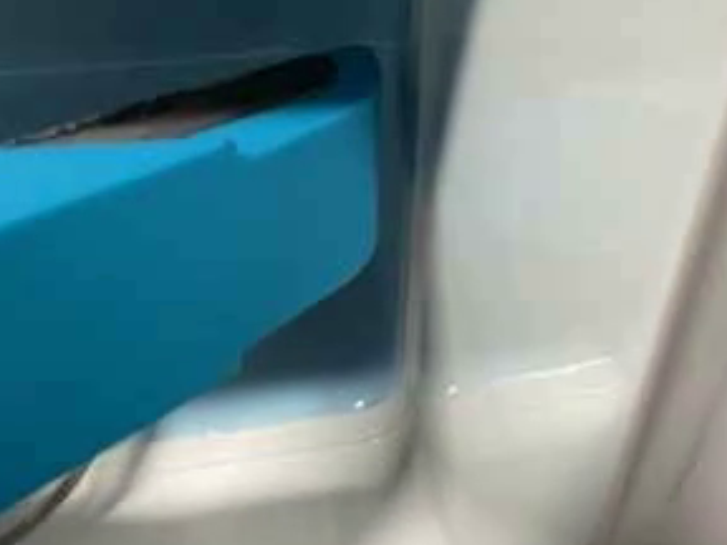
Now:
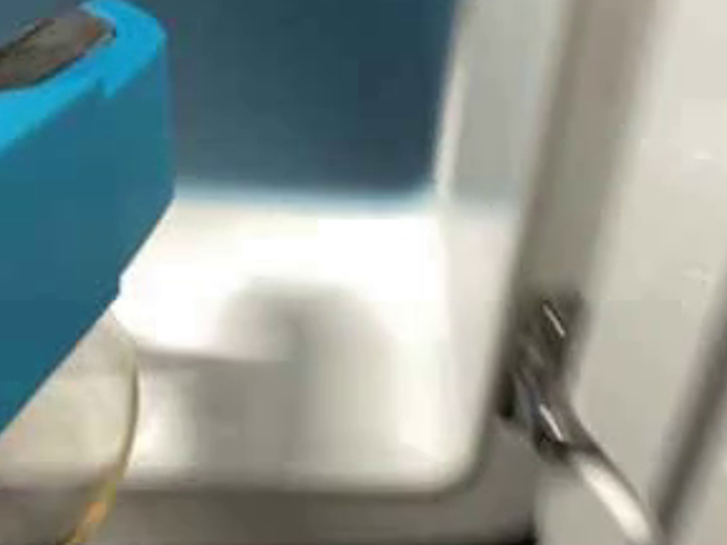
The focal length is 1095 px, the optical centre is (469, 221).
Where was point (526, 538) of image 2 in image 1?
out of view
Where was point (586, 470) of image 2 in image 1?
out of view
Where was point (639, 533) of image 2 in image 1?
out of view
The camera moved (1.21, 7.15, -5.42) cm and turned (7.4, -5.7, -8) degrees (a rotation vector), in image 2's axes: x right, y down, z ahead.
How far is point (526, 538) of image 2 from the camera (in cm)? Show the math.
In image 1: out of view, so can't triangulate
Depth by eye ≈ 23.4 cm
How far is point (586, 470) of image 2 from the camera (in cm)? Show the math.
In image 1: out of view, so can't triangulate
Depth by eye ≈ 19.0 cm
